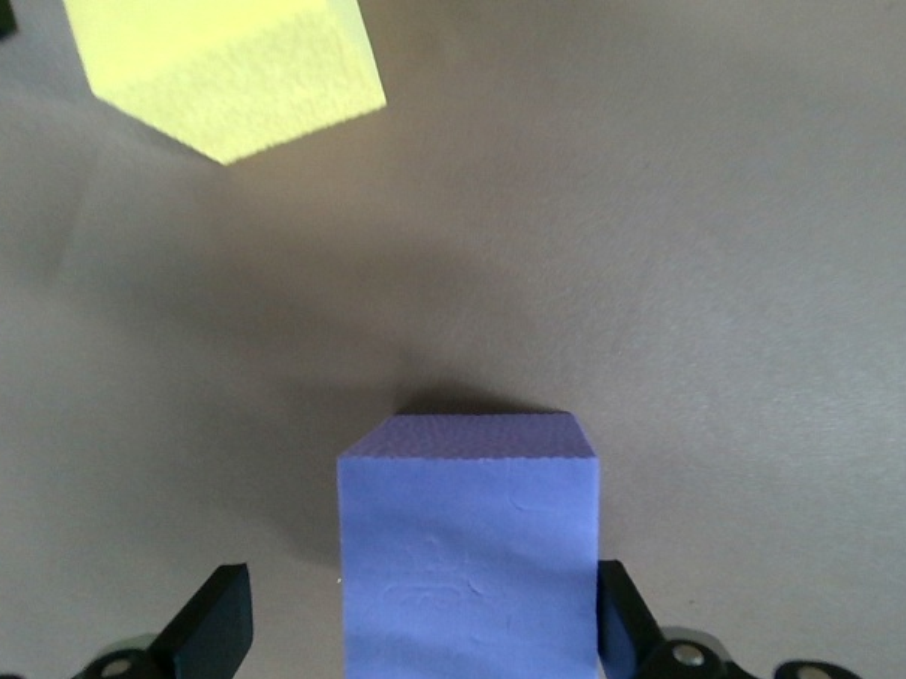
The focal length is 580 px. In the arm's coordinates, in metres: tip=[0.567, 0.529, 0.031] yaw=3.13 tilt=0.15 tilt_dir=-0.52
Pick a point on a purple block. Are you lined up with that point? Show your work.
Purple block: at (468, 563)
Spot straight below the gripper: (421, 571)
Error right in the picture ≈ 0.017 m
Error up in the picture ≈ 0.014 m
Picture right, in the arm's axes = (cos(yaw), sin(yaw)) = (cos(3.13), sin(3.13)) = (-1.000, 0.012)
Picture up, in the arm's axes = (-sin(yaw), cos(yaw)) = (-0.012, -1.000)
Move = error right · picture right + error up · picture up = 0.017 · (-1.000, 0.012) + 0.014 · (-0.012, -1.000) = (-0.017, -0.014) m
Goal = tip + move = (0.567, 0.529) + (-0.017, -0.014) = (0.550, 0.515) m
Length of the move = √((-0.017)² + (-0.014)²) = 0.022 m
Lined up (within 0.02 m)? 0.022 ≥ 0.02, so no
